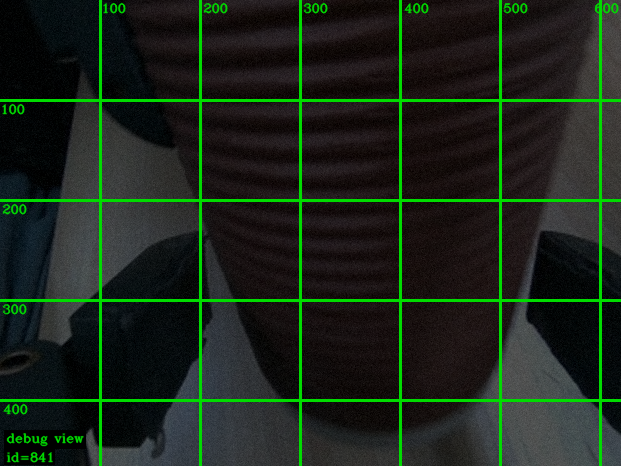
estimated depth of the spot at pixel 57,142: 12.7 inches
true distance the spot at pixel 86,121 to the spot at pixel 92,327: 10.0 inches
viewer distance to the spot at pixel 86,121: 10.9 inches
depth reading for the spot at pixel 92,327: 2.5 inches
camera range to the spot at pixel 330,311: 2.9 inches
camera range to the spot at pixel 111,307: 2.6 inches
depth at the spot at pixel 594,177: 7.1 inches
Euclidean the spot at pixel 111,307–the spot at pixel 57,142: 12.2 inches
